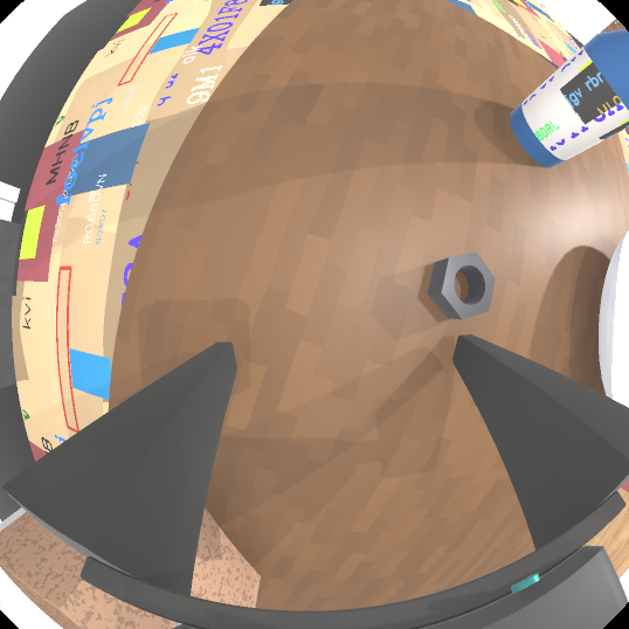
> Between the spot at column 195, row 586 and the spot at column 156, row 90, which is at greater depth?
The spot at column 156, row 90
> How much distance separates the camera from the spot at column 138, row 191?
Approximately 106mm
> At what distance from the camera does the nut at column 475, row 282 appear?
Approximately 103mm
> At what distance from the camera does the spot at column 400, row 77 appear?
Approximately 105mm
> How far is the spot at column 101, row 269 from where the picture was taken?
Approximately 107mm
> Check: the spot at column 333, row 151 nearer than 65mm to camera? Return a boolean.
False
> For this image, determine the depth of the spot at column 154, row 344.
Approximately 108mm
> From the spot at column 195, row 586, how far is the nut at column 475, row 282?
Approximately 190mm
